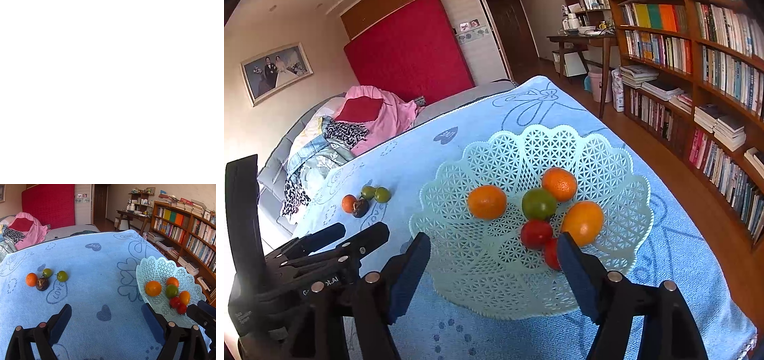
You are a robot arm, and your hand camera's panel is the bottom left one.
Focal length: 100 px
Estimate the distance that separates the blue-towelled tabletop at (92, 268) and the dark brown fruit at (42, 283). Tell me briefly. Somewhere around 15.3 centimeters.
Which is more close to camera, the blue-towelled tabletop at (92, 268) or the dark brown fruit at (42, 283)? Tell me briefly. The nearer one is the dark brown fruit.
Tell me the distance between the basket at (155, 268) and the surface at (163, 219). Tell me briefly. They're about 164.5 centimeters apart.
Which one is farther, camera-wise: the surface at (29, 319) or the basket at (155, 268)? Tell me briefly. The basket at (155, 268) is further away.
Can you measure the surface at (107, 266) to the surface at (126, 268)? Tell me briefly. Just about 6.0 centimeters.
